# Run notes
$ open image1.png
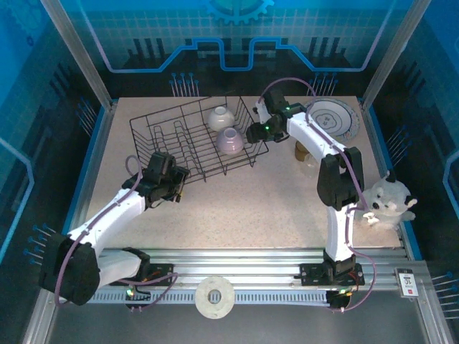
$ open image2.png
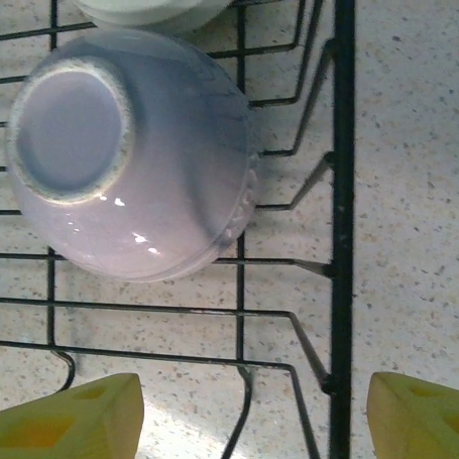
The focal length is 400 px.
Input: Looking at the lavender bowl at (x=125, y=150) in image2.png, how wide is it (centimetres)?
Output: around 9.6cm
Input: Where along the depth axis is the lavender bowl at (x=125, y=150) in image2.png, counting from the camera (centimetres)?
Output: around 13.2cm
